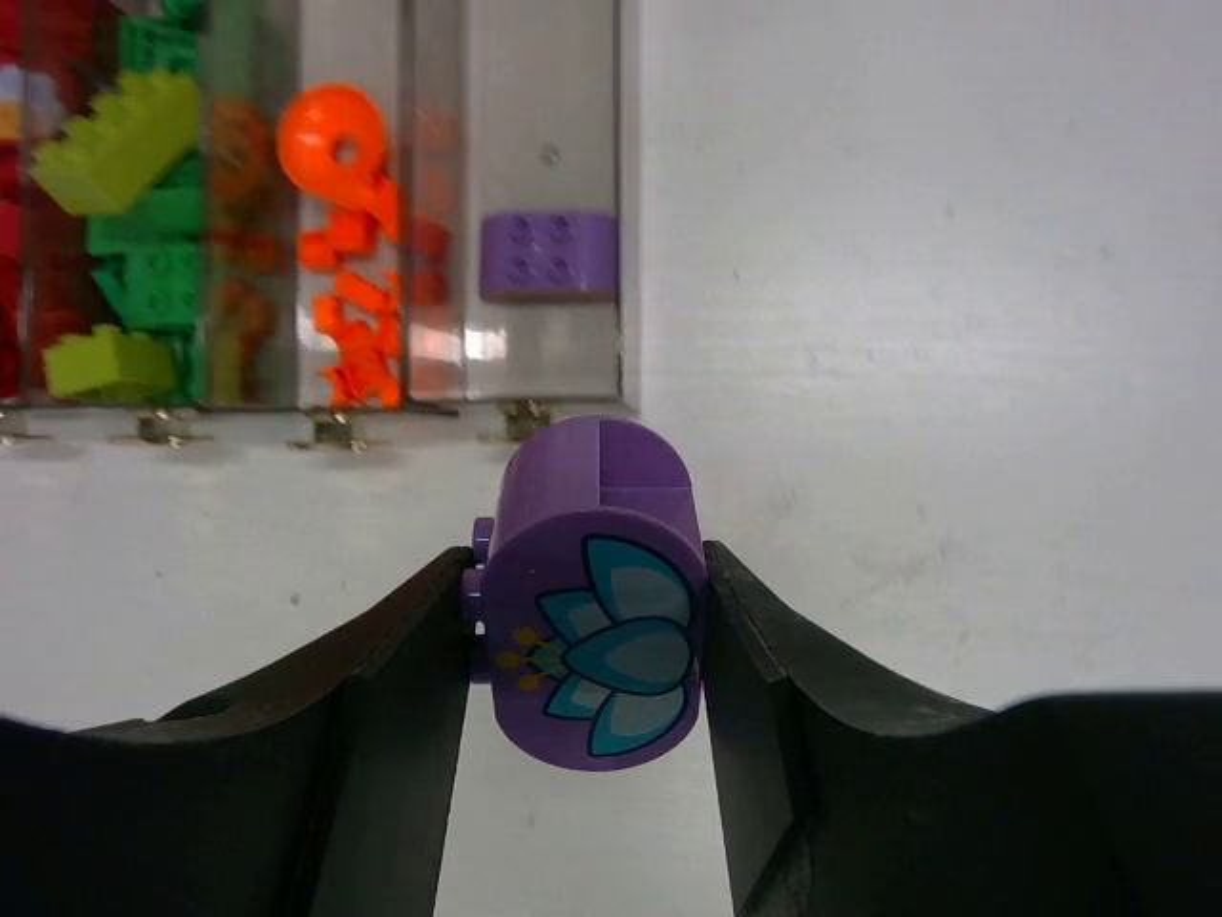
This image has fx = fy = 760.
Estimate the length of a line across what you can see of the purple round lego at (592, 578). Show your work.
True size ~ 6.6 cm
Edge pixels: (592, 417), (592, 768)
Apparent size = 768 - 417 = 351 px
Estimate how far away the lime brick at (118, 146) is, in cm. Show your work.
True size ~ 6.9 cm
Edge pixels: (57, 200), (194, 81)
Apparent size = sqrt((194 - 57)**2 + (200 - 81)**2) = 181 px
Distance from the camera = focal length * true size / apparent size = 760 * 6.9 / 181 = 29.0 cm
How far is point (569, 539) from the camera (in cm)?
11.7
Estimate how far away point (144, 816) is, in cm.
4.8
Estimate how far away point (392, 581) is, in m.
0.331
